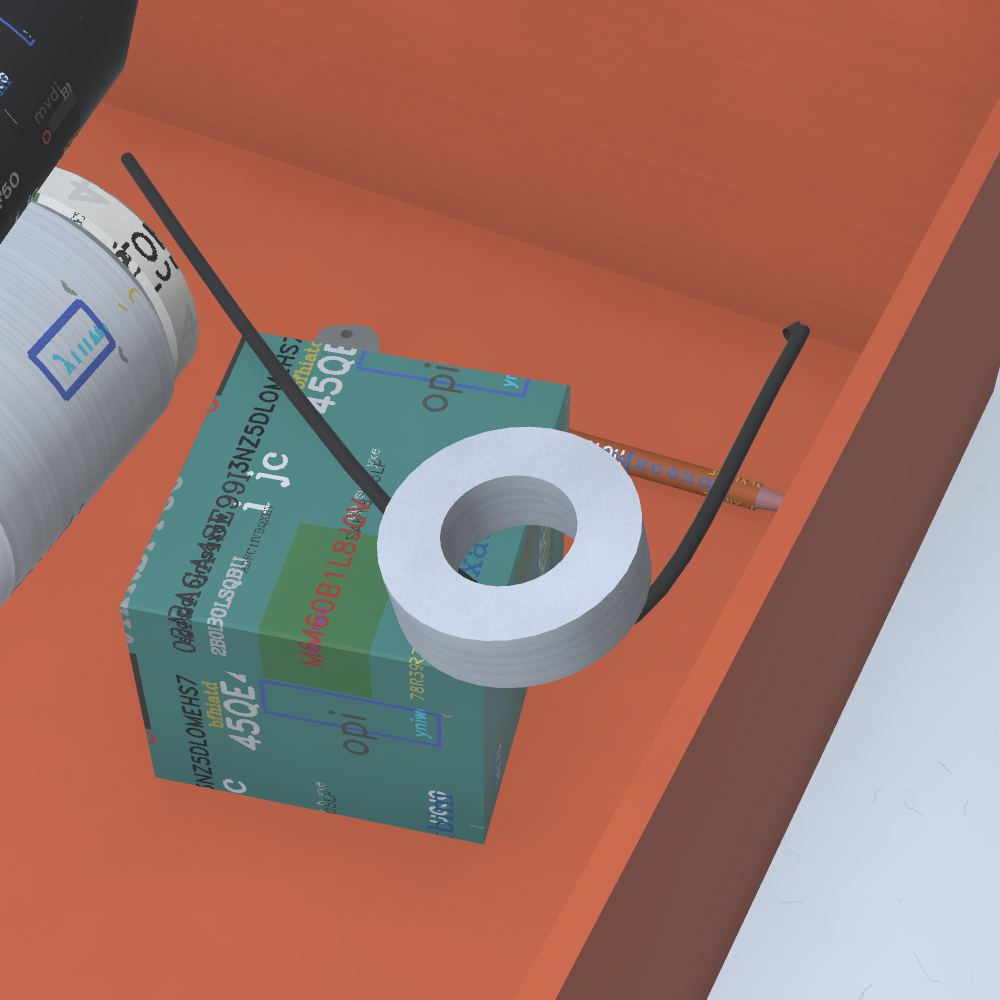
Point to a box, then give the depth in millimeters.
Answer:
(306, 604), 524 millimeters

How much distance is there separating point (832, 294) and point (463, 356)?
12.1cm

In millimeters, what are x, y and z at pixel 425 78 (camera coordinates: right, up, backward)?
(-25, 139, -697)

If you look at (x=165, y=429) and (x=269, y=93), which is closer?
(x=165, y=429)

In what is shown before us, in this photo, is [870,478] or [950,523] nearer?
[870,478]

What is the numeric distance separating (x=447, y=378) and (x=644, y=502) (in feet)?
0.33

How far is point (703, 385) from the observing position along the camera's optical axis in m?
0.68

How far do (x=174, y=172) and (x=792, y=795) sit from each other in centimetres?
33.5

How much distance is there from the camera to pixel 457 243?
728 millimetres

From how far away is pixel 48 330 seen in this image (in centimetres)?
53.8

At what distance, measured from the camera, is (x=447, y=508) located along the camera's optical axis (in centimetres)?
49.1

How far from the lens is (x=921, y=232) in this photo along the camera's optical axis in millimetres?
647

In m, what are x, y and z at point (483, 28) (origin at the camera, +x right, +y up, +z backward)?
(-0.005, 0.150, -0.670)

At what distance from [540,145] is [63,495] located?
227mm

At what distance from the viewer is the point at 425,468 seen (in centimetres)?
50.0

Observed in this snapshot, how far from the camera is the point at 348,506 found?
546 millimetres

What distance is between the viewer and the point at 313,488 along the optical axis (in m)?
0.55

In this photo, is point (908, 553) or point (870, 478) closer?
point (870, 478)
